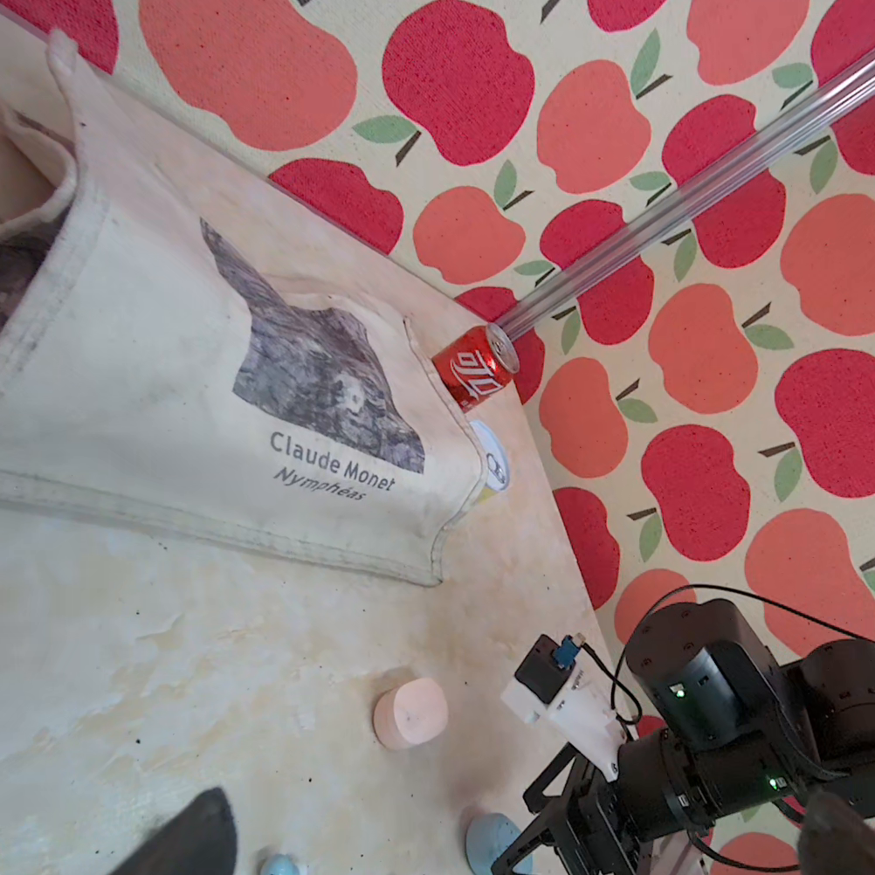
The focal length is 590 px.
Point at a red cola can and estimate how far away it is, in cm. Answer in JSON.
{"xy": [478, 364], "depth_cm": 58.3}
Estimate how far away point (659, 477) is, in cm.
87.3
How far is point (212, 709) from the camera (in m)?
0.324
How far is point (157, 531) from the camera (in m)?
0.338
